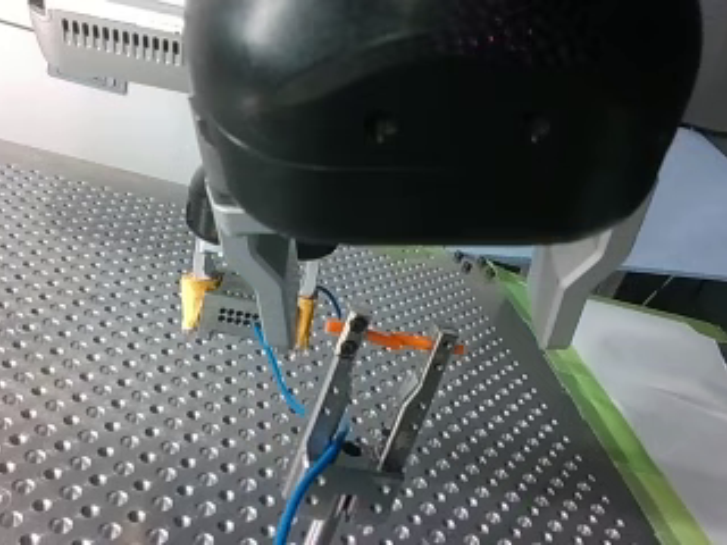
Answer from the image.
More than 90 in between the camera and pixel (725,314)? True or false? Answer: false
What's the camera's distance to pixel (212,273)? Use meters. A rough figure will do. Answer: 0.34 m
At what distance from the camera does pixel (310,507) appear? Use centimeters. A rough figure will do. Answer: 19 cm
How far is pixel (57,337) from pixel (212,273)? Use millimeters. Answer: 138 mm
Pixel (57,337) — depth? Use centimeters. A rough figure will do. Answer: 41 cm
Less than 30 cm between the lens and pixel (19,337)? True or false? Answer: false
